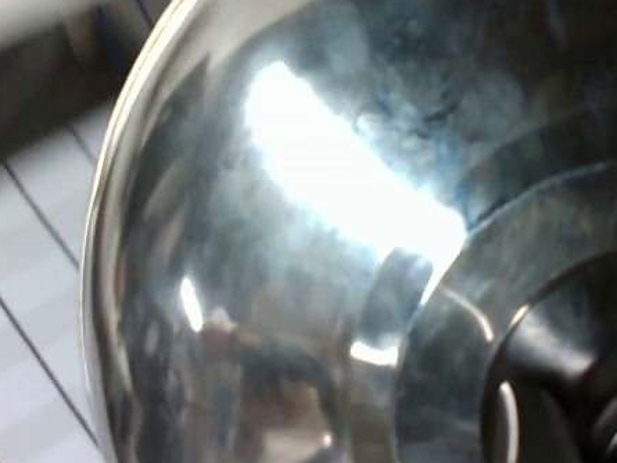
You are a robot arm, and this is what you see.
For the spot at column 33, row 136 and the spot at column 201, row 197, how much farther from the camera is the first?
Roughly 337 mm farther from the camera.
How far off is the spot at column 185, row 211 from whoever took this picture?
Looks like 159 mm.
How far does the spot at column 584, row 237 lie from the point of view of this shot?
140 mm or so.
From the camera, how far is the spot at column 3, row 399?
The depth is 412 mm.
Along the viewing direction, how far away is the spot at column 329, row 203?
About 151 mm from the camera.
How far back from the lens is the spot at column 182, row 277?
About 160 mm.
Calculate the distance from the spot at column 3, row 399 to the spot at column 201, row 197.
296 mm
